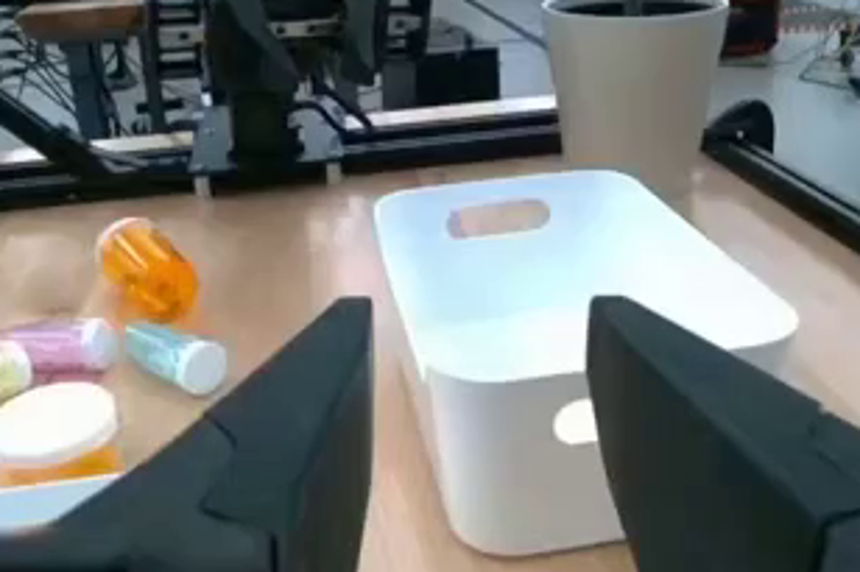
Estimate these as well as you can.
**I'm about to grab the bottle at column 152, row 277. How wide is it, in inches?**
roughly 1.6 inches

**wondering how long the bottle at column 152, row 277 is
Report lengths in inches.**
roughly 2.7 inches

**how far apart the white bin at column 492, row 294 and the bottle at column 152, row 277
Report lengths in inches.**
roughly 7.8 inches

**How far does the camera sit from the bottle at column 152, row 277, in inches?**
roughly 21.0 inches

